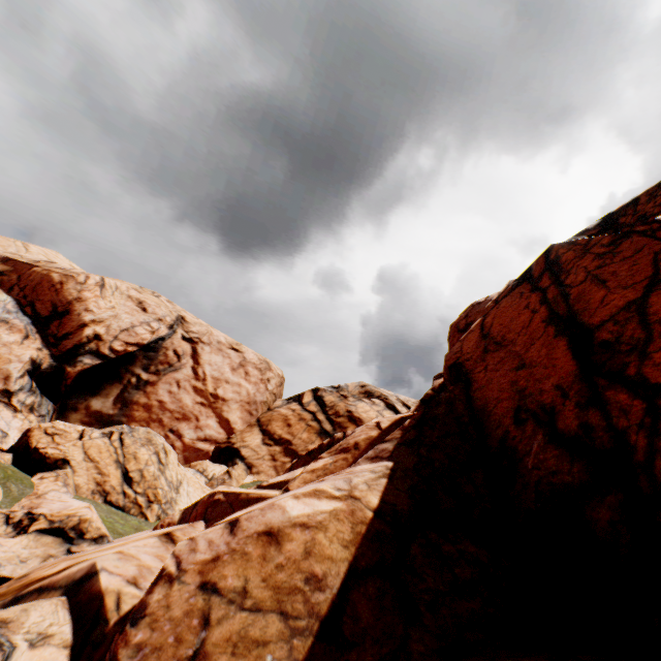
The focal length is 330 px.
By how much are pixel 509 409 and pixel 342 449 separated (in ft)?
23.7

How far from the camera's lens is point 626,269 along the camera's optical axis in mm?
9086

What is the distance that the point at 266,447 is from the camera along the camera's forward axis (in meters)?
33.1

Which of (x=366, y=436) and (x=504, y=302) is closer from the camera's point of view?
(x=504, y=302)

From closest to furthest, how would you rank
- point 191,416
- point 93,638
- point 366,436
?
point 93,638 < point 366,436 < point 191,416

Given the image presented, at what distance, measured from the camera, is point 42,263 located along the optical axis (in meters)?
30.5

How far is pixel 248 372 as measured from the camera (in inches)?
1555

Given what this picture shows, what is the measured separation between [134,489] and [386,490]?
1672cm

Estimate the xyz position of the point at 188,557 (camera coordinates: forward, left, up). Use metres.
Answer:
(6.48, 2.79, -4.45)

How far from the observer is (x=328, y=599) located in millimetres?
6055

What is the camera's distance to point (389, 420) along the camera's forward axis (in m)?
15.8

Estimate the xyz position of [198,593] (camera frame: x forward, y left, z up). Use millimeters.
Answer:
(5762, 2296, -4582)

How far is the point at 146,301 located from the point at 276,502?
106 ft

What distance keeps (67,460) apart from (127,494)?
3.56 meters

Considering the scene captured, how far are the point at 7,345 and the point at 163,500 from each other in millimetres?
17676

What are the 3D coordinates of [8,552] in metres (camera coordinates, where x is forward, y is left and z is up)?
(10.36, 10.08, -6.94)

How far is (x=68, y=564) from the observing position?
9.05 metres

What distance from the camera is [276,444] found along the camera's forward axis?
33531mm

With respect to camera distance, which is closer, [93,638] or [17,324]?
[93,638]

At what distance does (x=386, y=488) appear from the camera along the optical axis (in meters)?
8.53

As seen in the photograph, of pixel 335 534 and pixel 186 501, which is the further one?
pixel 186 501

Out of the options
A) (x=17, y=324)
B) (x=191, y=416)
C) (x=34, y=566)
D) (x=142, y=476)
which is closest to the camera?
(x=34, y=566)

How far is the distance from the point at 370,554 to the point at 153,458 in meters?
18.8
